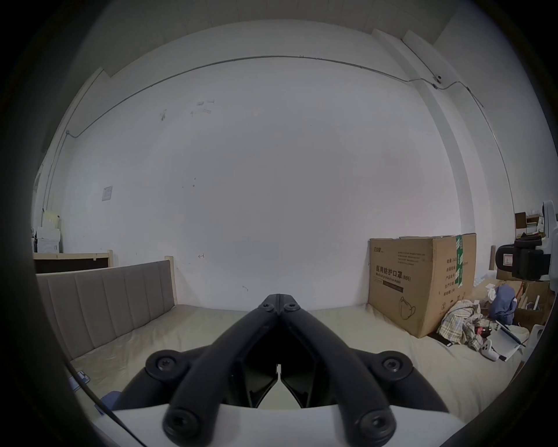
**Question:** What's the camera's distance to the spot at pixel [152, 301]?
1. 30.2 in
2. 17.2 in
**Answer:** 1

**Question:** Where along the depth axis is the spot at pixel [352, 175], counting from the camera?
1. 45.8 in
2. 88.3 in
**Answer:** 1

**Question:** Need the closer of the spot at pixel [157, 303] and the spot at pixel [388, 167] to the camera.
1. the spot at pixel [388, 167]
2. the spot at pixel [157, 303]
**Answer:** 2

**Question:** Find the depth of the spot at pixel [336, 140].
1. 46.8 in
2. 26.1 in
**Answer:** 1

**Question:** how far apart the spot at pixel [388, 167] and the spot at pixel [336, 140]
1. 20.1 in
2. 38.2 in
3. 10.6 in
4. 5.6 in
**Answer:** 1

